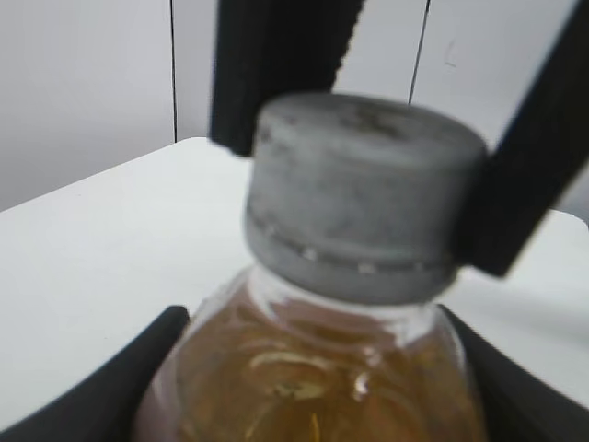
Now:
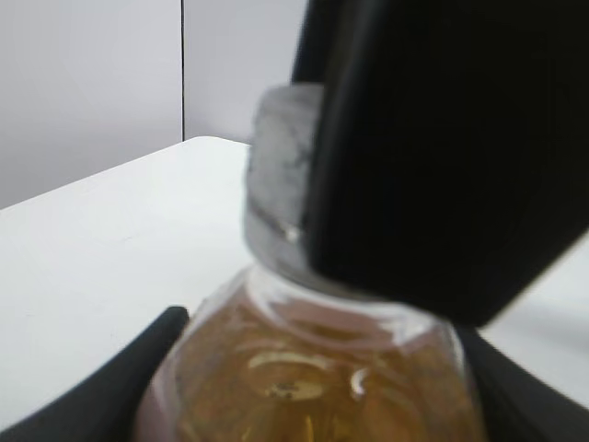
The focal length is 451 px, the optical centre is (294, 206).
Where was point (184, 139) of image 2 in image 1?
[176, 140]
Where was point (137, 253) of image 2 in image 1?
[131, 256]
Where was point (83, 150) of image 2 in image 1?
[73, 153]
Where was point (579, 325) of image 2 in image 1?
[575, 318]
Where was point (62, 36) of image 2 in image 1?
[50, 38]
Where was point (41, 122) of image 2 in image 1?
[31, 125]
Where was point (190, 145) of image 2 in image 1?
[182, 147]
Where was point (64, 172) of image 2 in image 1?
[55, 176]
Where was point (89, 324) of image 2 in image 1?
[83, 328]
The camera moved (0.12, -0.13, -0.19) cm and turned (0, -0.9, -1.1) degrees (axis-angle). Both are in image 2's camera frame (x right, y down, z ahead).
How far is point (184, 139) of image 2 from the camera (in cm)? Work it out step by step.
In image 1: (176, 140)
Lens distortion: small
Without the rotation = (176, 140) rotated by (0, 0.9, 1.1) degrees = (185, 138)
Parallax in x = 185 - 184 = 1 px, too small to triangulate
Depth by eye ≈ 78.4 cm
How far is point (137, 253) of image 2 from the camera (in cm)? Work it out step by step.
In image 1: (131, 256)
Lens distortion: small
Without the rotation = (131, 256) rotated by (0, 0.9, 1.1) degrees = (138, 253)
Parallax in x = 138 - 137 = 1 px, too small to triangulate
Depth by eye ≈ 38.7 cm
